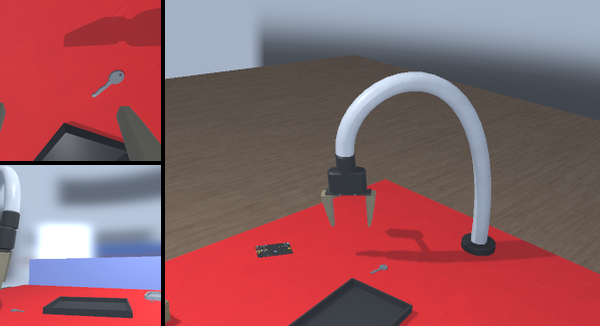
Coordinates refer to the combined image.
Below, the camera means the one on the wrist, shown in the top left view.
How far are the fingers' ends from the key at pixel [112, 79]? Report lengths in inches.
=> roughly 4.9 inches
